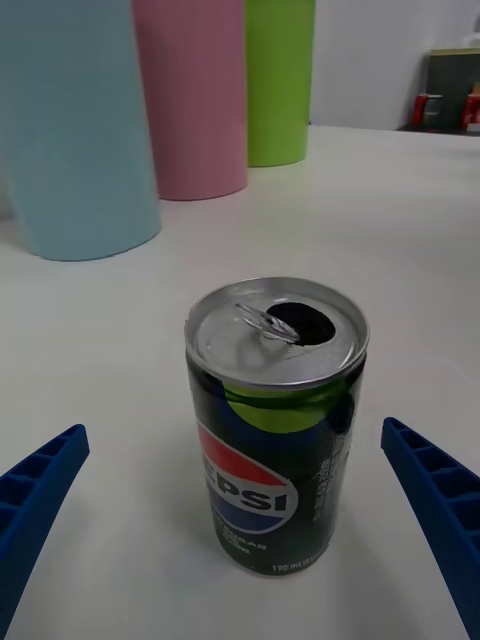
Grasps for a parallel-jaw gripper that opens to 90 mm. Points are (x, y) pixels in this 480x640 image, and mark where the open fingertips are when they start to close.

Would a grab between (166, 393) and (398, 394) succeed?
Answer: Yes

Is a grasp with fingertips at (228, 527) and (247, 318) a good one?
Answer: Yes

